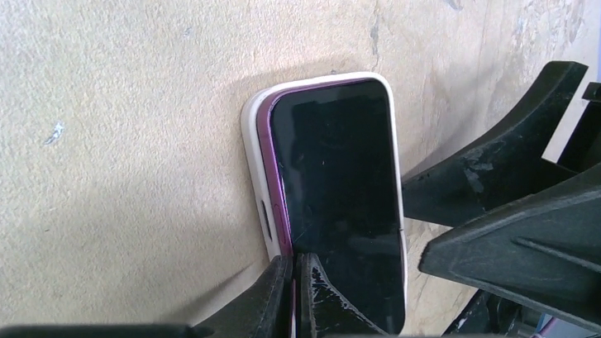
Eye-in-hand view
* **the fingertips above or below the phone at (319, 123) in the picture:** below
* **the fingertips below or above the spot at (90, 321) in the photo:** above
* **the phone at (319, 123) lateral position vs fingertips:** right: 0.9 centimetres
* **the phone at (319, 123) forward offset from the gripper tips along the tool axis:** 4.0 centimetres
